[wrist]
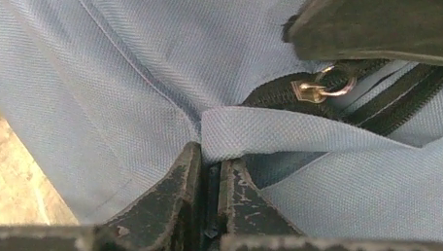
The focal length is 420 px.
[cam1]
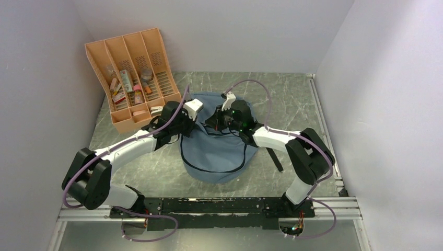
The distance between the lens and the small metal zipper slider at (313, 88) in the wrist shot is 0.134 m.
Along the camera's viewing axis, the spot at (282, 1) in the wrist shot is 0.149 m out.
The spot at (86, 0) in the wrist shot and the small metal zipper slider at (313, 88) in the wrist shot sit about 0.094 m from each other.
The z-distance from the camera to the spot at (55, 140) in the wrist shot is 0.189 m.
